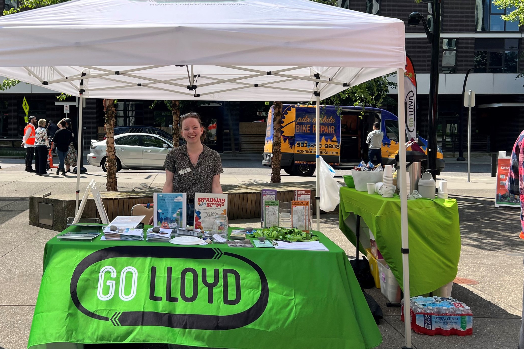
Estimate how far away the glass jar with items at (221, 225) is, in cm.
414.5
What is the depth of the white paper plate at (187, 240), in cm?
386.7
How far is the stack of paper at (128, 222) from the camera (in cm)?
438.3
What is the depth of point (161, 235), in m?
3.93
